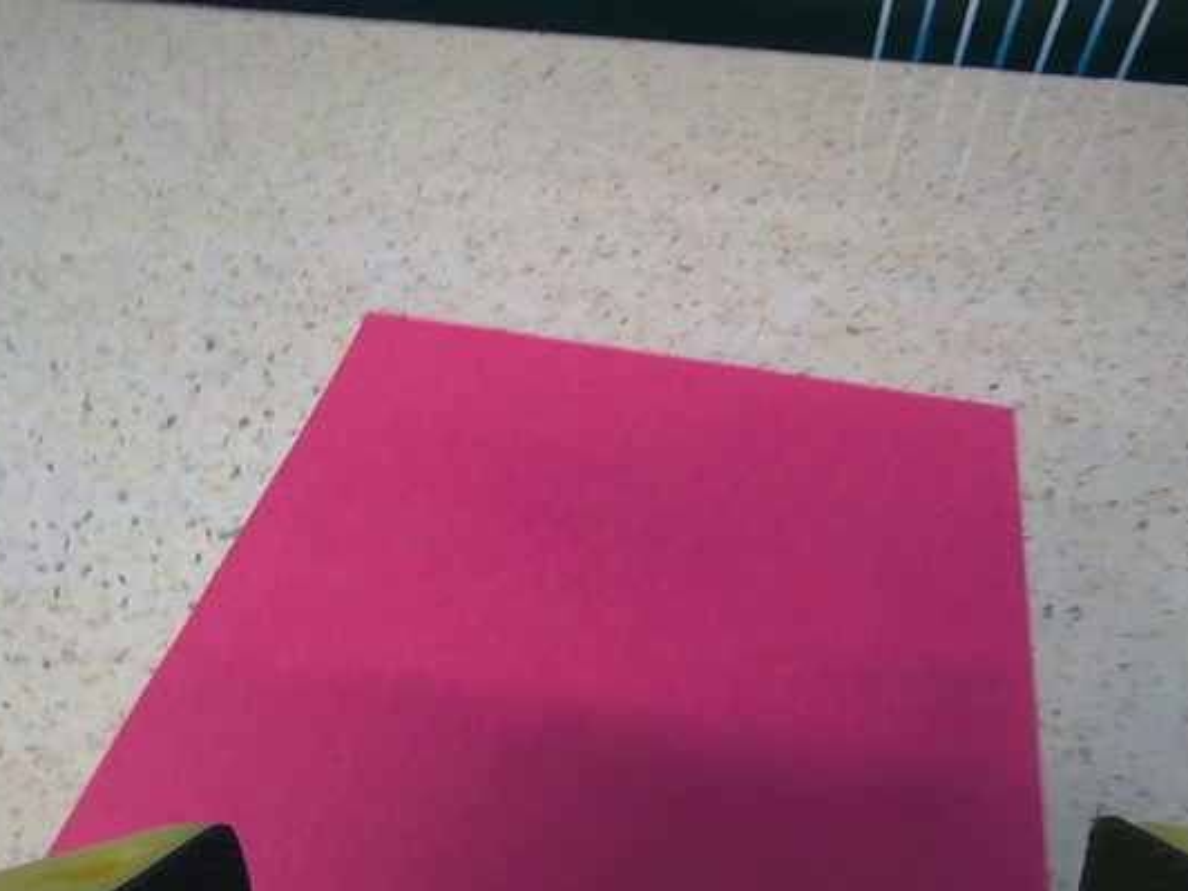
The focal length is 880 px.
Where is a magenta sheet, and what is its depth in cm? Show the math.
Location: (650, 671)
Edge pixels: (144, 693), (1035, 693)
Apparent span = 1035 - 144 = 891 px
Real span: about 19.4 cm
Distance = focal length * real span / apparent span = 880 * 19.4 / 891 = 19.2 cm
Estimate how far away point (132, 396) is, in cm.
24.1
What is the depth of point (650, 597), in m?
0.205
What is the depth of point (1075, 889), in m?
0.166
